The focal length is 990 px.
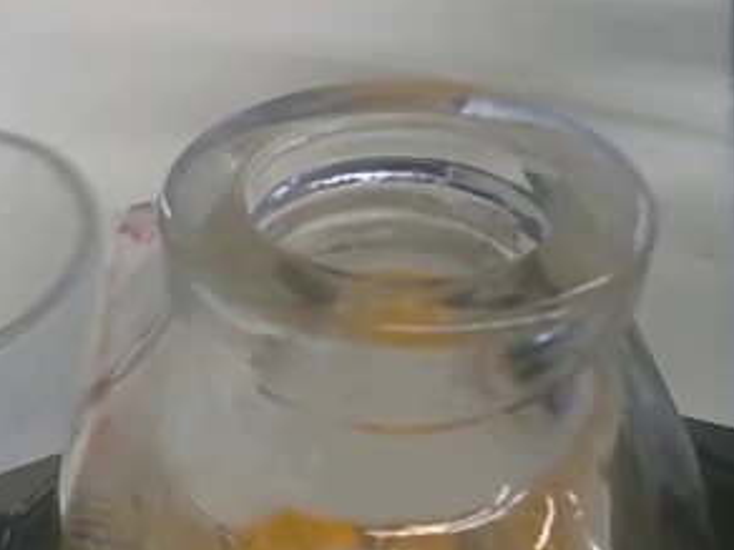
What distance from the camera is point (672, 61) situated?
1.283 feet

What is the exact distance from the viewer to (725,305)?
0.966 feet

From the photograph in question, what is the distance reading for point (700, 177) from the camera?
33.9 cm

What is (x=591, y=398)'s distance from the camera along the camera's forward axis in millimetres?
80

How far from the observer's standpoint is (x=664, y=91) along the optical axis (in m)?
0.375

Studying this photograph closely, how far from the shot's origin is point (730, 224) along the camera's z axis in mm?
321

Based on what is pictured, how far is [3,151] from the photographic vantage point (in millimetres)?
189
